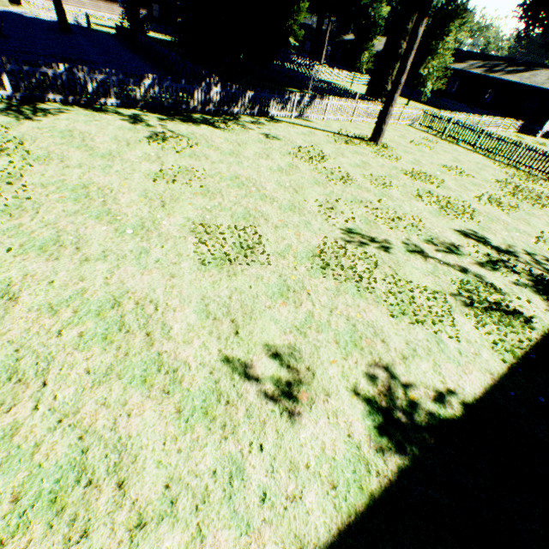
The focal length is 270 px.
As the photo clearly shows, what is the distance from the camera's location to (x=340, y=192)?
9203 millimetres

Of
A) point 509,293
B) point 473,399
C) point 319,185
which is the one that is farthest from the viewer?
point 319,185

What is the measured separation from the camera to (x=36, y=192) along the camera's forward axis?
604cm

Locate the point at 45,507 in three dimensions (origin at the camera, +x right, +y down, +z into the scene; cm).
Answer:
(-207, 210, 248)

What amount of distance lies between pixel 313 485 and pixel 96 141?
10.6 m

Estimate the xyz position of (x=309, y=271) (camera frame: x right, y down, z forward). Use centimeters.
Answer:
(72, -6, 573)

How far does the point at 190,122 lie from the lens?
12008 mm

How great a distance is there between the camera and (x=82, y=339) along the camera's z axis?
3.72 m

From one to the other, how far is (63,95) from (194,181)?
7684 mm

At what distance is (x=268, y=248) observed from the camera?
607 cm

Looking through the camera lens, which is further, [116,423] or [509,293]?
[509,293]

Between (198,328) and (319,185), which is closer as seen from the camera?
(198,328)

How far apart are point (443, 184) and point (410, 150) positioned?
4923mm

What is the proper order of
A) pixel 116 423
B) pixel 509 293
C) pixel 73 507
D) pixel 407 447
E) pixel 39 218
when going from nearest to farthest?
pixel 73 507 → pixel 116 423 → pixel 407 447 → pixel 39 218 → pixel 509 293

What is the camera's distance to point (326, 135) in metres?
14.6

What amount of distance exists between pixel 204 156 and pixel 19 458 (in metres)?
8.87

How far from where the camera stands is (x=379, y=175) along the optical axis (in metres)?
11.3

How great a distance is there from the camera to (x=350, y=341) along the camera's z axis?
4535mm

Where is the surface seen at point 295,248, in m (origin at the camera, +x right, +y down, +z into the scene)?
(0.48, -0.60, 6.27)

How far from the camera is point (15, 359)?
3.37 m

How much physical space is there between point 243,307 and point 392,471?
9.73ft

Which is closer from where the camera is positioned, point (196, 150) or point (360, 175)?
point (196, 150)

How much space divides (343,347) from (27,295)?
487 centimetres
